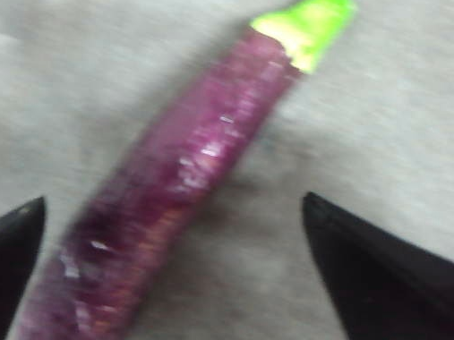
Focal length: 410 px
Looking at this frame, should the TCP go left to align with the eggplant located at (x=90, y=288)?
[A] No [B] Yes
B
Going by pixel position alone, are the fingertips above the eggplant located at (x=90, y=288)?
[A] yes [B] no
A
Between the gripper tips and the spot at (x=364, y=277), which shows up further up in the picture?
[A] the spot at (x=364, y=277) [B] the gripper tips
B
